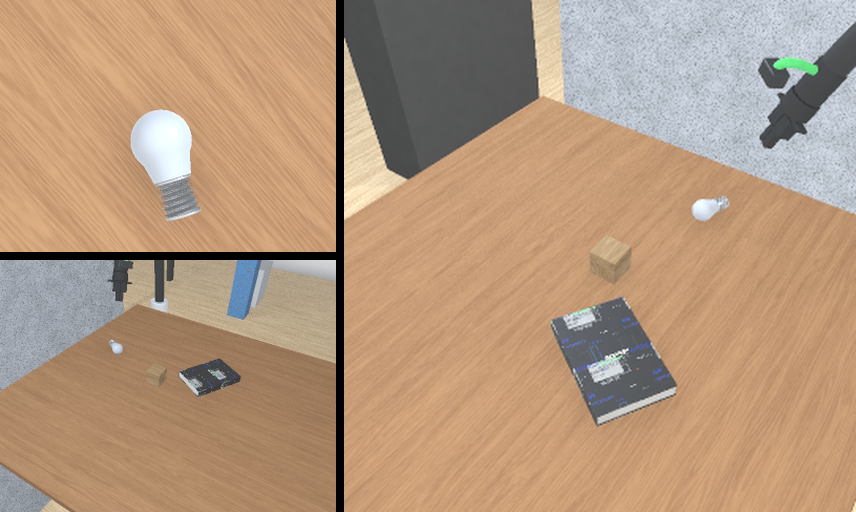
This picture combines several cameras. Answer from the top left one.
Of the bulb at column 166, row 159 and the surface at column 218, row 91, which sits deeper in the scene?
The surface at column 218, row 91.

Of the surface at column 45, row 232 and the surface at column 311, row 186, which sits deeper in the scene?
The surface at column 311, row 186.

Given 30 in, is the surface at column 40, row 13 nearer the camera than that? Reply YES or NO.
YES.

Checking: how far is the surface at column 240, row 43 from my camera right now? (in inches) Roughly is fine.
14 in.

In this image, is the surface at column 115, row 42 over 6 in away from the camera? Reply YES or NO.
YES.

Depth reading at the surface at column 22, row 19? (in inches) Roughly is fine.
12 in.

